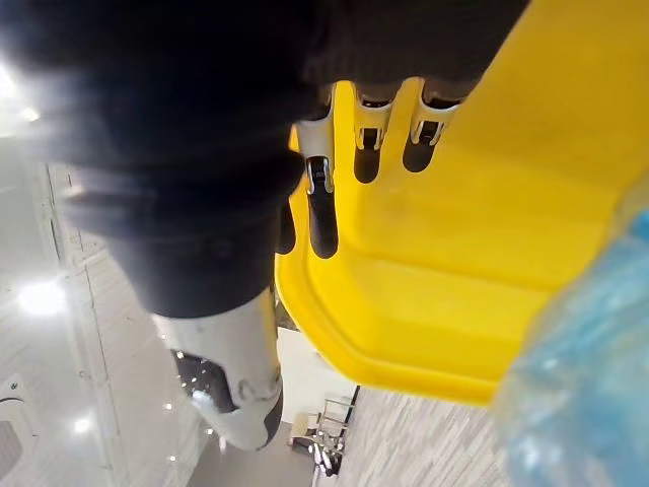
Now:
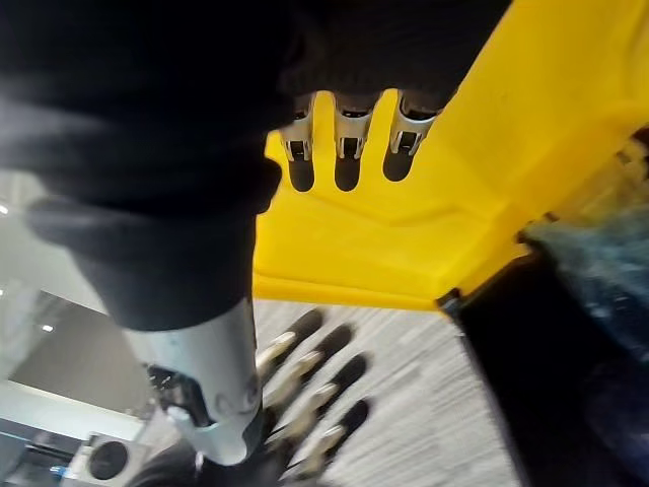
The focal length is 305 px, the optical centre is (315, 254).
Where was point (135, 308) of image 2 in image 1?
on the gripper
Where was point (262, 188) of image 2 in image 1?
on the gripper
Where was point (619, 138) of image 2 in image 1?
out of view
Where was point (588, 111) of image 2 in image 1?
out of view
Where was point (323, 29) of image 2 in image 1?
on the gripper
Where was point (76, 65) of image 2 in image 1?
on the gripper
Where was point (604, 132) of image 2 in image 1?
out of view
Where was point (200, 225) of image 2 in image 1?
on the gripper
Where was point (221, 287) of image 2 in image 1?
on the gripper
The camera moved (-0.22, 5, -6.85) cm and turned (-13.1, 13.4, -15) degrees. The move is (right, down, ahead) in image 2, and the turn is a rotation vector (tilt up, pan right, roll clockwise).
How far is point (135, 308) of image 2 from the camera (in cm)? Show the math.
Same point in image 1: it moves with the camera, so can't triangulate
Estimated depth ≈ 6.1 cm
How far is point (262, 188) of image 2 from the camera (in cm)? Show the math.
Same point in image 1: it moves with the camera, so can't triangulate
Estimated depth ≈ 5.5 cm
